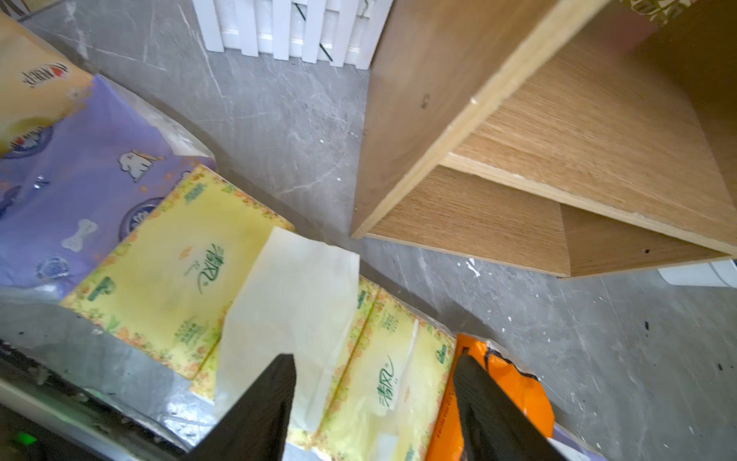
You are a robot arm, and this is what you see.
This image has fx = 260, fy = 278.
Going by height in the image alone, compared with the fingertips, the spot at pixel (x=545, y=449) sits lower.
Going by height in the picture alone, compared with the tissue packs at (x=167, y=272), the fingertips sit lower.
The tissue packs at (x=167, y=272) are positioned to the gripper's left.
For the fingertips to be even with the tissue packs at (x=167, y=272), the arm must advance 8.2 cm.
